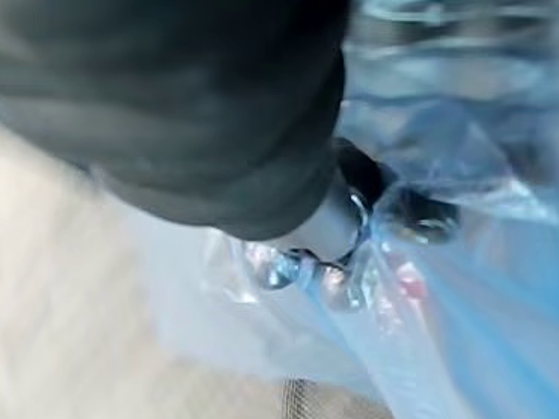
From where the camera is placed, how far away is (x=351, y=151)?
130 mm

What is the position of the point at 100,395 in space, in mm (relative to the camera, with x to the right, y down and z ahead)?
(-266, 280, 718)

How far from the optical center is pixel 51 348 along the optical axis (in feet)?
2.848

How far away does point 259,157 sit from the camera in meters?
0.079

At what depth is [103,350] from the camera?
0.770 m

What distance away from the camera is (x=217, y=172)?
0.258 feet

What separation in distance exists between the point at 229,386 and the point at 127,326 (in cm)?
26.8

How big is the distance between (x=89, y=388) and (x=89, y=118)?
2.560 feet

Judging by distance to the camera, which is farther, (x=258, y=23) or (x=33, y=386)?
(x=33, y=386)

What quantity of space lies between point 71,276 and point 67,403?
26.9 centimetres

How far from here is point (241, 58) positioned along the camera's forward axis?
0.211ft

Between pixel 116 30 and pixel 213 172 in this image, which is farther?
pixel 213 172

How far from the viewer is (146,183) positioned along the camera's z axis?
0.080 metres

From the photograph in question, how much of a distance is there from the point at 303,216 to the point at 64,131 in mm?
49

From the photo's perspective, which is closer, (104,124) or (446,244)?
(104,124)

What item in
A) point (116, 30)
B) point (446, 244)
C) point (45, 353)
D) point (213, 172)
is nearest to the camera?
point (116, 30)

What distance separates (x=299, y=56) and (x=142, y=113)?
2.3 cm

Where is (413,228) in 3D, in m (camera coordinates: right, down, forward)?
(0.036, 0.005, 0.123)

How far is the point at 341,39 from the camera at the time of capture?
0.257 ft

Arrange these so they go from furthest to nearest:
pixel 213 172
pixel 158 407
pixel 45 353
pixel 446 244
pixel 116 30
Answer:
pixel 45 353
pixel 158 407
pixel 446 244
pixel 213 172
pixel 116 30

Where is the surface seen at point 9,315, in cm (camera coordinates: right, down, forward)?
(-56.1, 22.5, 103.7)

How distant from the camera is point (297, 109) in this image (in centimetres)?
7.6
